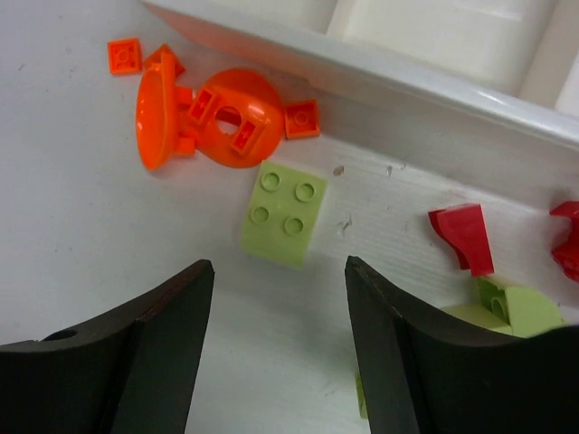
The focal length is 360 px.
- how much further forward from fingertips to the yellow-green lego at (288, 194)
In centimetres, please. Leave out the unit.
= 3.1
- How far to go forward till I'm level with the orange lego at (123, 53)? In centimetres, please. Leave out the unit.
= 10.1
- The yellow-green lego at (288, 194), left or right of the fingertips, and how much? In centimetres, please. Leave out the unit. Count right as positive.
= 0.4
